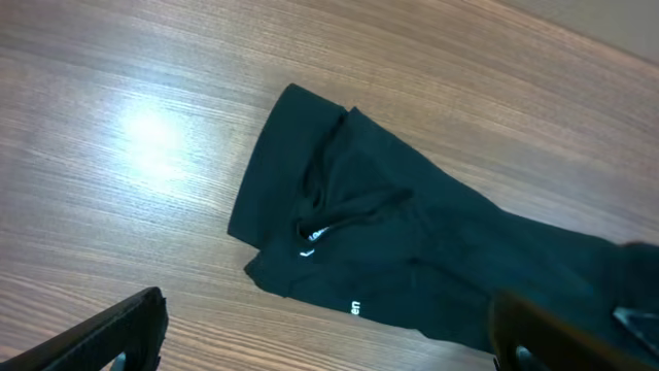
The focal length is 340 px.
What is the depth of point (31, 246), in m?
0.354
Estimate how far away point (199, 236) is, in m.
0.379
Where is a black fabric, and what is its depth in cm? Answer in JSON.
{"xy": [383, 240], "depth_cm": 38.9}
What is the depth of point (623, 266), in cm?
44.5
